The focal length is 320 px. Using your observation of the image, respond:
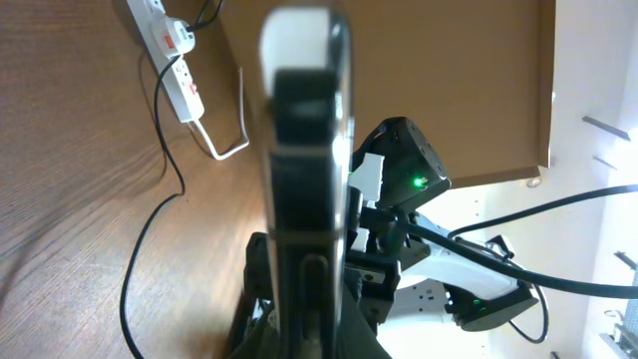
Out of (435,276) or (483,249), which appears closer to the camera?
(435,276)

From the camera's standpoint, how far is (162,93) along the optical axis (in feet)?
1.635

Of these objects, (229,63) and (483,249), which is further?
(229,63)

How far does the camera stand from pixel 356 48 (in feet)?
2.690

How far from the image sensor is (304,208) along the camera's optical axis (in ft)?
0.163

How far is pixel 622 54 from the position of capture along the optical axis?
90.77 inches

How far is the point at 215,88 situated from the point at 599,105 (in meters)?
2.970

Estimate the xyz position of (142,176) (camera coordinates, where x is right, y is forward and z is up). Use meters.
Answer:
(-0.227, 0.412, 0.005)

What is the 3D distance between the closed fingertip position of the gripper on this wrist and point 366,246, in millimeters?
127

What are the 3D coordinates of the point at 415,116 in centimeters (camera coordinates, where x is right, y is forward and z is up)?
(26.0, 88.0, 17.4)

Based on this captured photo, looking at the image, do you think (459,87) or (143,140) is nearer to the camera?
(143,140)

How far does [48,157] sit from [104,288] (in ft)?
0.446

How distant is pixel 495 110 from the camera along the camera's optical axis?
853mm

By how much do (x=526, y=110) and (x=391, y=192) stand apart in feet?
2.619

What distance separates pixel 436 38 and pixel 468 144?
0.982 feet

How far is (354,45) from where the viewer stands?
81.8 cm

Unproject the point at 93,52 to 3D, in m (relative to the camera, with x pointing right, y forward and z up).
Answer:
(-0.265, 0.375, 0.150)

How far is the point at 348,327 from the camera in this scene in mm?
65

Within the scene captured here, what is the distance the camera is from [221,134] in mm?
691

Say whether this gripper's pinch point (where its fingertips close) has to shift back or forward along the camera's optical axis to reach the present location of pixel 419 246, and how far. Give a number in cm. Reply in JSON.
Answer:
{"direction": "forward", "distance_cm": 21.4}

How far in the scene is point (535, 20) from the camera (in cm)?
75.7

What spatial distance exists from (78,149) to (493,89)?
0.882m

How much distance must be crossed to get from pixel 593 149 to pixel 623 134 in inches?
7.98

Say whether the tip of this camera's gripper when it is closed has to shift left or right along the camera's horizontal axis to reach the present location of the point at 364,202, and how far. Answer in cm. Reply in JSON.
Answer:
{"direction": "right", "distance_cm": 2.5}

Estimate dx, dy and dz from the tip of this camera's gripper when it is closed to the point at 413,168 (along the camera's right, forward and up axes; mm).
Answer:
(69, 140, 43)

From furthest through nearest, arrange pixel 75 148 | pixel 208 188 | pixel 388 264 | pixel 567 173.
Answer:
pixel 567 173, pixel 208 188, pixel 75 148, pixel 388 264

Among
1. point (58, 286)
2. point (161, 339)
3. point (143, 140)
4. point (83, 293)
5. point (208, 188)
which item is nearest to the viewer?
point (58, 286)
